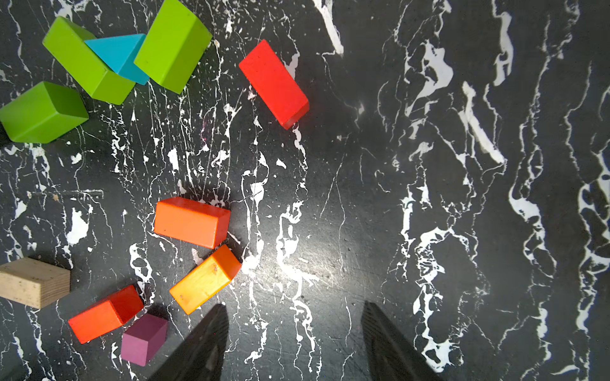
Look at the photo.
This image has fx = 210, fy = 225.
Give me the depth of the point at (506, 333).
21 cm
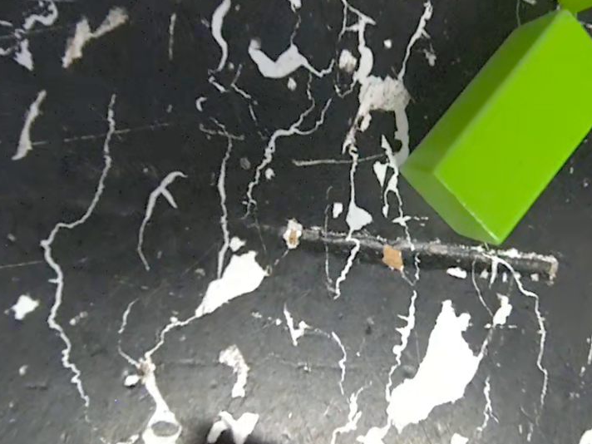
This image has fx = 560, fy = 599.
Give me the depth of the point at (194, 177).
17 cm
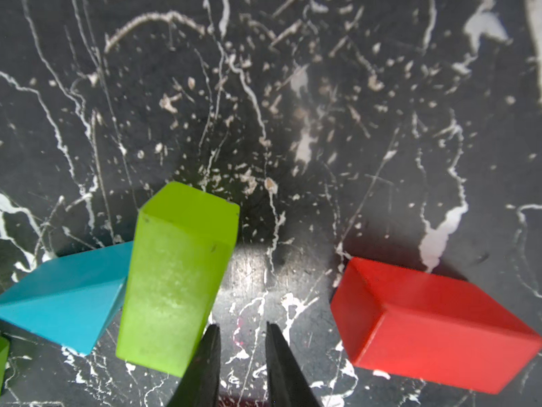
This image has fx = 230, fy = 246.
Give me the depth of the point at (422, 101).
9 cm
